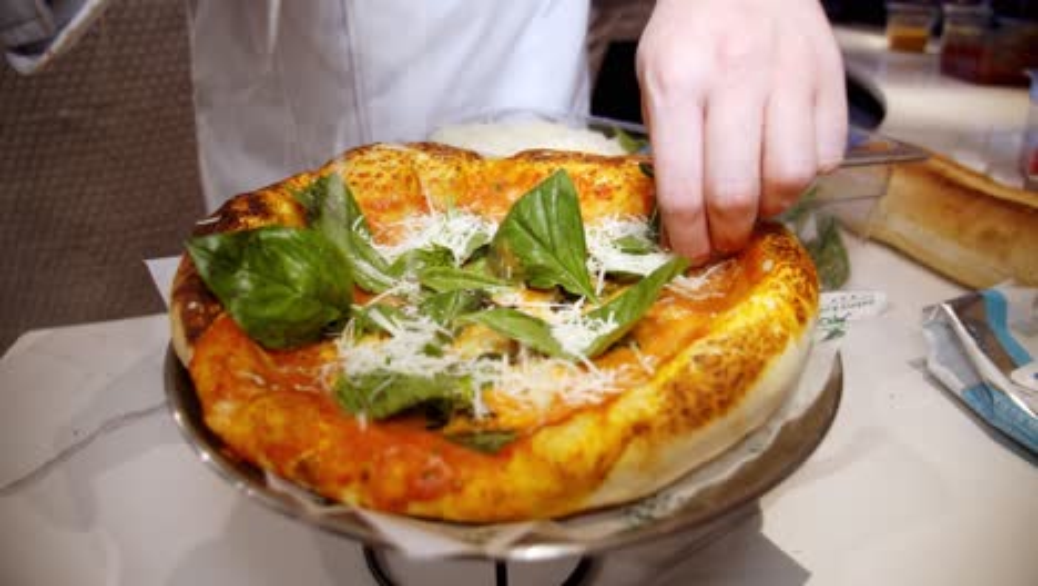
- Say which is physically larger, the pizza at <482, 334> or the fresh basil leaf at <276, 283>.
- I'd go with the pizza.
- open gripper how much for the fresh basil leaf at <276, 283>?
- It measures about 5.0 cm.
